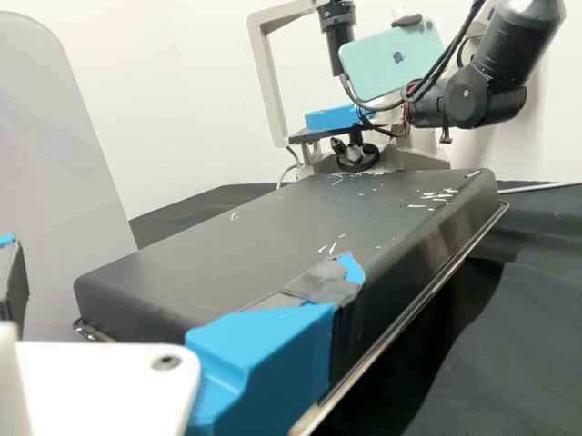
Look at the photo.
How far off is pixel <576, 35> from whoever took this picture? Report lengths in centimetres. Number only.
60.7
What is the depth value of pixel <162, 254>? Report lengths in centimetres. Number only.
37.2
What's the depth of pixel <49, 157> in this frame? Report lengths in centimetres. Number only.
36.7
